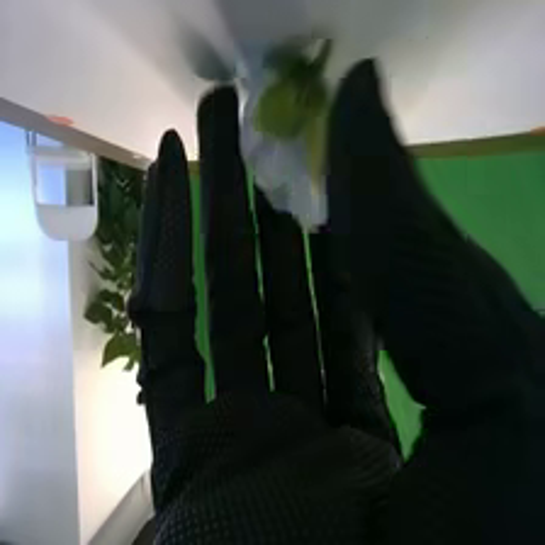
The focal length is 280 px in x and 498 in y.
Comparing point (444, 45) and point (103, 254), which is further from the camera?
point (103, 254)

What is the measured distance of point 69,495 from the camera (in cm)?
235.4

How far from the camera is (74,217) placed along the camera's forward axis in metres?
2.12

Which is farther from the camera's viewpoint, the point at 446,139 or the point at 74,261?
the point at 74,261

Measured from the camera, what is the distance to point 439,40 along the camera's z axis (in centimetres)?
9.8

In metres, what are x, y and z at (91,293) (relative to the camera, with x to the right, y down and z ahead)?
(-1.636, 0.114, 2.427)

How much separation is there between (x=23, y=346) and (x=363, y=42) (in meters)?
3.12

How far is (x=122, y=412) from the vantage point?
2776 mm

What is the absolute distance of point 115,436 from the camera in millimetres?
2706

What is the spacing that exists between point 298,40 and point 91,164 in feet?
8.48

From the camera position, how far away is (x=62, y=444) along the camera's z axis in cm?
233.3

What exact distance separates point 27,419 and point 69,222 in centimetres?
108.8

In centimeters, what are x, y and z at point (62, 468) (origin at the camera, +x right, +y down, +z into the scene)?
(-183.4, 95.9, 234.4)

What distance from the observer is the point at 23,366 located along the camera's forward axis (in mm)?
2318

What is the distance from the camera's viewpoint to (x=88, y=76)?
0.384ft

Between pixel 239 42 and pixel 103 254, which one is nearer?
pixel 239 42

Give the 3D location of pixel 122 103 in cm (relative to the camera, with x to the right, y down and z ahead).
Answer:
(-7.7, -4.8, 13.9)

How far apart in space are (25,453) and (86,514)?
0.58 meters

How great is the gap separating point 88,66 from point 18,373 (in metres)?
3.11

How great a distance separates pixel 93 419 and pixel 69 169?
1.27 m

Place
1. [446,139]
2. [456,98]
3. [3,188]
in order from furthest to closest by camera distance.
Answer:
[3,188], [446,139], [456,98]

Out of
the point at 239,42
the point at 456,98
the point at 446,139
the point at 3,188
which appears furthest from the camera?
the point at 3,188

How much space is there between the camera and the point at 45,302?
2.29 meters
